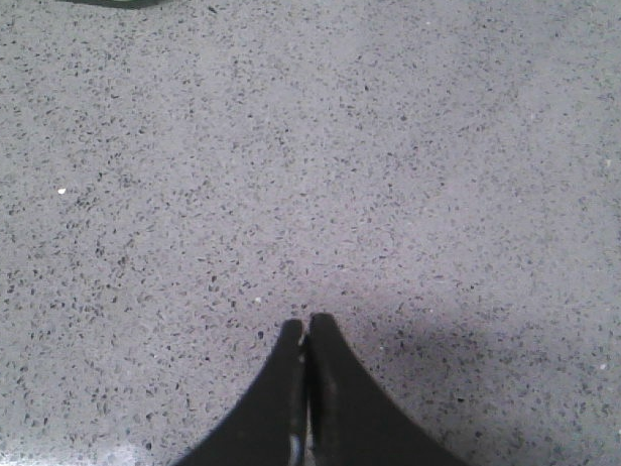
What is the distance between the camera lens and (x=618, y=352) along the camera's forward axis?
0.23 m

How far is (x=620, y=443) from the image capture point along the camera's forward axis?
0.715 feet

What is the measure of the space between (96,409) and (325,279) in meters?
0.11

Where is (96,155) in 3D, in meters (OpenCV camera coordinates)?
(-0.104, -0.037, 0.240)

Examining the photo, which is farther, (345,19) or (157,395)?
(345,19)

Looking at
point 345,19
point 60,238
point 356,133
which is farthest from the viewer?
point 345,19

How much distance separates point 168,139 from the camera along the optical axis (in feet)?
0.81

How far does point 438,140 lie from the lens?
264mm

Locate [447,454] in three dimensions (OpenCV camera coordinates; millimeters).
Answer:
(17, 28, 64)

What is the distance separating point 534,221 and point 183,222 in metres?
0.17

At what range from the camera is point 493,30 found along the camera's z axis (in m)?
0.30

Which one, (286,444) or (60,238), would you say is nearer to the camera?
(286,444)

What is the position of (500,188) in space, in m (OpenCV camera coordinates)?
(0.098, -0.023, 0.257)

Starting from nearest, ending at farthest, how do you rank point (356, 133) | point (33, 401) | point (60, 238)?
point (33, 401) → point (60, 238) → point (356, 133)

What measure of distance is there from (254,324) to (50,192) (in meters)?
0.11

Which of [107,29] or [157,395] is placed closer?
[157,395]

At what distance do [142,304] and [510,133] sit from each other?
0.21m

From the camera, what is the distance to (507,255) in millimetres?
244

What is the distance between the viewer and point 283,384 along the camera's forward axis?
3.31 inches

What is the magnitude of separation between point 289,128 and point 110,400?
15.1 centimetres

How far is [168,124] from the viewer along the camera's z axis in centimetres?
25.0

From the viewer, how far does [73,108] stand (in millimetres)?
248

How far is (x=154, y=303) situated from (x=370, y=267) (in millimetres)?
99
